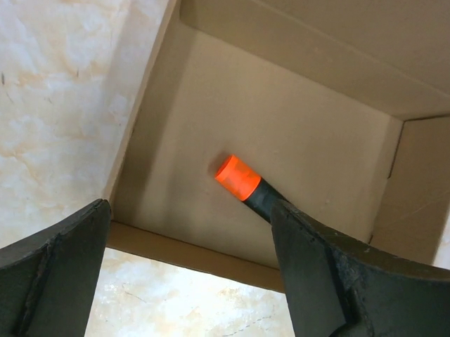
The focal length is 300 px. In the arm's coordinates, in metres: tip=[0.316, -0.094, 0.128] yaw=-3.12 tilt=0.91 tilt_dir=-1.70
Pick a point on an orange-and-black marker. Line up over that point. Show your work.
Orange-and-black marker: pixel (237, 177)
Spot straight below the gripper: (164, 194)
Gap right in the picture ≈ 0.058 m
Gap up in the picture ≈ 0.015 m
Picture right, in the arm's axes = (cos(yaw), sin(yaw)) = (cos(-3.12), sin(-3.12)) = (-1.000, -0.022)
Picture up, in the arm's axes = (-sin(yaw), cos(yaw)) = (0.022, -1.000)
Move = gap right * picture right + gap up * picture up = 0.058 * (-1.000, -0.022) + 0.015 * (0.022, -1.000) = (-0.058, -0.016) m
New position = tip + move = (0.316, -0.094) + (-0.058, -0.016) = (0.258, -0.110) m
Length of the move = sqrt((-0.058)^2 + (-0.016)^2) = 0.060 m
Lined up before moving (within 0.02 m)? 0.060 >= 0.02, so no
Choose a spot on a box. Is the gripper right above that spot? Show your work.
Box: pixel (325, 88)
Spot straight below the gripper: (164, 194)
Gap right in the picture ≈ 0.151 m
Gap up in the picture ≈ 0.100 m
Picture right, in the arm's axes = (cos(yaw), sin(yaw)) = (cos(-3.12), sin(-3.12)) = (-1.000, -0.022)
Picture up, in the arm's axes = (-sin(yaw), cos(yaw)) = (0.022, -1.000)
Move = gap right * picture right + gap up * picture up = 0.151 * (-1.000, -0.022) + 0.100 * (0.022, -1.000) = (-0.149, -0.103) m
New position = tip + move = (0.316, -0.094) + (-0.149, -0.103) = (0.167, -0.197) m
Length of the move = sqrt((-0.149)^2 + (-0.103)^2) = 0.181 m
Lined up (within 0.02 m)? 0.181 >= 0.02, so no
